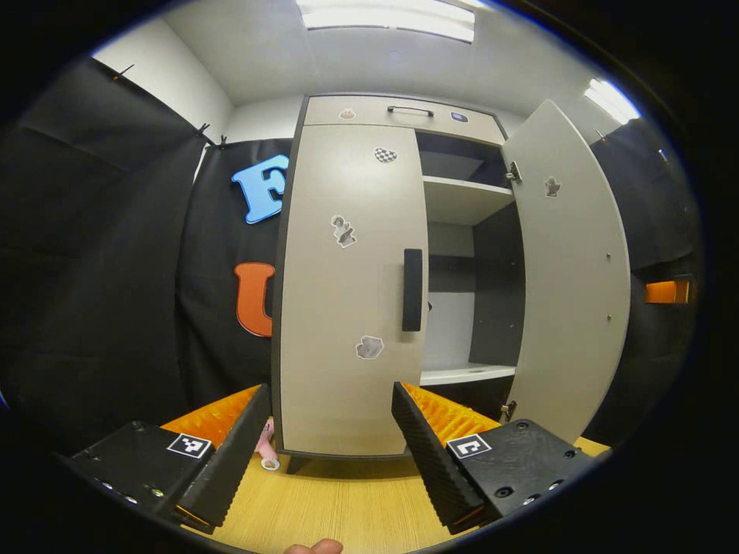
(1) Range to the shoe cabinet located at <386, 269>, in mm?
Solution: Around 388 mm.
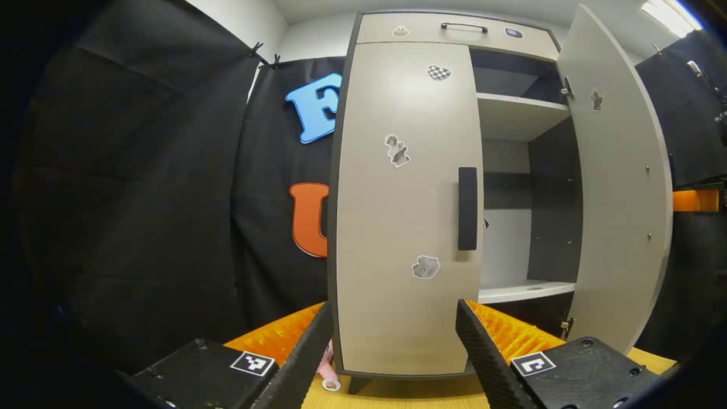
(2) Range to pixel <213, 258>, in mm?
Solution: Around 727 mm.
